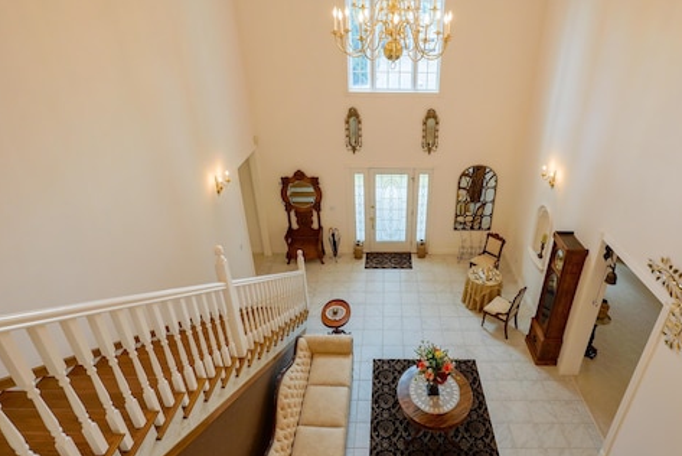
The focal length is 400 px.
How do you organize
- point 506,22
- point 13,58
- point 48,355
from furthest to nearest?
1. point 506,22
2. point 13,58
3. point 48,355

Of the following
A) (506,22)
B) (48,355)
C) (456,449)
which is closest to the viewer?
(48,355)

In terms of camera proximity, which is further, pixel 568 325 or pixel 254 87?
pixel 254 87

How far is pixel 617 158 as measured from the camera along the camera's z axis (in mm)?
4425

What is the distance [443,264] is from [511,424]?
4094mm

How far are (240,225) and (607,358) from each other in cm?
678

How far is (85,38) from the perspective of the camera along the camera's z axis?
3.75m

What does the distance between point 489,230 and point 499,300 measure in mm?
2525

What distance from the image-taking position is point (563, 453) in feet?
16.3

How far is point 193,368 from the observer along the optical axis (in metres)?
3.60

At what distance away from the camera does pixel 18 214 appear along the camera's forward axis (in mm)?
3126

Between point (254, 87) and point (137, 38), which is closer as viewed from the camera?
point (137, 38)

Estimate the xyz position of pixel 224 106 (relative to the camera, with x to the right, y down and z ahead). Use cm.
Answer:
(-189, -204, 685)

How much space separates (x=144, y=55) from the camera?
4618 millimetres

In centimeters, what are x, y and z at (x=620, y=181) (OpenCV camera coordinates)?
(333, -55, 436)

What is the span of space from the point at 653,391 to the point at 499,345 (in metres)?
2.94

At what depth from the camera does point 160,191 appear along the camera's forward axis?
487 cm

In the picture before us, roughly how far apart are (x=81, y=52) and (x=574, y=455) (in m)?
6.97

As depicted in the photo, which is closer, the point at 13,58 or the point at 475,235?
the point at 13,58

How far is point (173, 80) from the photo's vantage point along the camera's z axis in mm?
5255

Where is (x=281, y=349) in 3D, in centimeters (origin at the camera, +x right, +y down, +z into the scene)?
(-74, 161, 552)

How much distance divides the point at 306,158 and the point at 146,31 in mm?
4284

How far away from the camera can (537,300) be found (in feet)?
23.4
